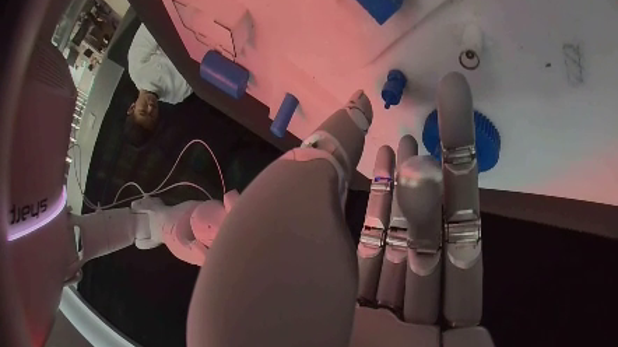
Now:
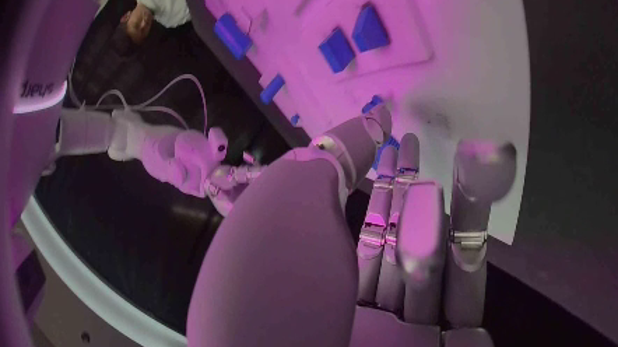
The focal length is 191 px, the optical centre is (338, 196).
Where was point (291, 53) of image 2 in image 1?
[297, 56]
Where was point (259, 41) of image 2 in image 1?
[253, 64]
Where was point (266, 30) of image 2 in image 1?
[256, 42]
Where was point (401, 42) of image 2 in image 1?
out of view
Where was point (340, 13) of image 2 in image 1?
out of view
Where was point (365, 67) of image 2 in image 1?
out of view
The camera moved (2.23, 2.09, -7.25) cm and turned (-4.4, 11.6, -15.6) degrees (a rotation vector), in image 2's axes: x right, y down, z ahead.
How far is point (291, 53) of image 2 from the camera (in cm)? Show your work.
Same point in image 1: (297, 56)
Lens distortion: too large to triangulate
Depth by eye ~ 20.3 cm
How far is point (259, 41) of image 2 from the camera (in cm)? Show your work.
Same point in image 1: (253, 64)
Lens distortion: too large to triangulate
Depth by eye ~ 23.1 cm
